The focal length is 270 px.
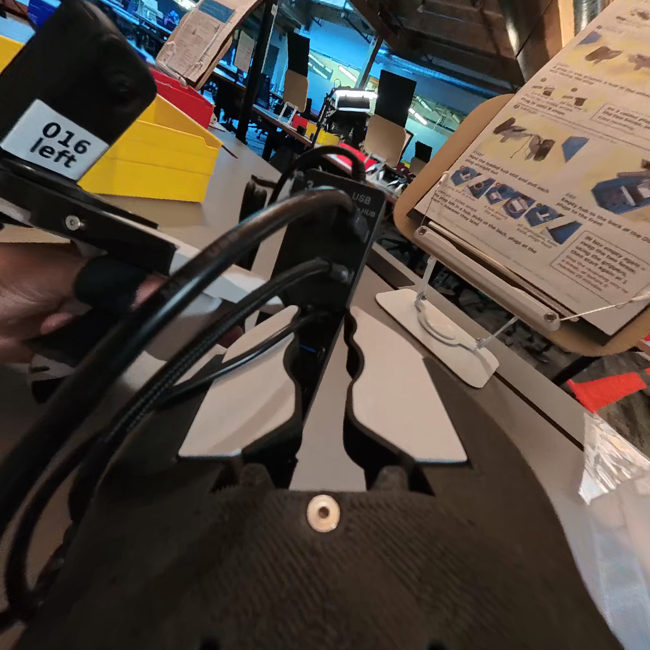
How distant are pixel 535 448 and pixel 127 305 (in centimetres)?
46.6

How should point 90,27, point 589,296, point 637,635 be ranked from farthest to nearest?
point 589,296
point 637,635
point 90,27

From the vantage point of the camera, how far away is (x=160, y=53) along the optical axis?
40.50 inches

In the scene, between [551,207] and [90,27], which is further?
[551,207]

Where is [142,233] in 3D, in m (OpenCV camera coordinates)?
(-0.079, -0.039, 0.118)

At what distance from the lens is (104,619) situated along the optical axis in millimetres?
39

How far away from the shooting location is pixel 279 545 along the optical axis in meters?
0.046

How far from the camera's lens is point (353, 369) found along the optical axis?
0.107 meters

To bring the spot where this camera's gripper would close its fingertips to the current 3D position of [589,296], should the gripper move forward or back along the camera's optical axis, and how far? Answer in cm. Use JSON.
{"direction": "forward", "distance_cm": 16.5}

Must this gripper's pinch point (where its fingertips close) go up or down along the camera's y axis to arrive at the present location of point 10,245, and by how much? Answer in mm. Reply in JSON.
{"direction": "up", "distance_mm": 30}

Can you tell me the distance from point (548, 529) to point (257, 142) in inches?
239.42

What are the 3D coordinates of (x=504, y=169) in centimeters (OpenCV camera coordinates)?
(24.0, -20.8, 36.5)

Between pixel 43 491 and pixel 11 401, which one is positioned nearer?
pixel 43 491

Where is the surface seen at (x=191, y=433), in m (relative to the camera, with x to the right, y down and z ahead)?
(-0.033, 0.027, 0.068)

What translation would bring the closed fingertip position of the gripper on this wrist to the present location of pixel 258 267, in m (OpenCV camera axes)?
(-0.096, -0.076, 0.249)

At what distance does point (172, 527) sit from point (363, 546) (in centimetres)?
3.3

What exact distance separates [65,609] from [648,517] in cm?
31.8

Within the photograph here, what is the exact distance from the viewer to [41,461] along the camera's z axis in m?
0.048

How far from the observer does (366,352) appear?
0.098 meters

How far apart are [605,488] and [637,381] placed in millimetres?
2746

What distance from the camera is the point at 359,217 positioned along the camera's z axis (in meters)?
0.113

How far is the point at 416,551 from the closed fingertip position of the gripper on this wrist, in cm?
11.1

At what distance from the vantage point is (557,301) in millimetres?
322

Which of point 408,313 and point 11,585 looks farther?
point 408,313

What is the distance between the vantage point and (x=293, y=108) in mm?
2454

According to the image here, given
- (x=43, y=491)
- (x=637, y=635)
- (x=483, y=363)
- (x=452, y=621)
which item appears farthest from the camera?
(x=483, y=363)

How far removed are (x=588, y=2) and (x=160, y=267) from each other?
4.600 m
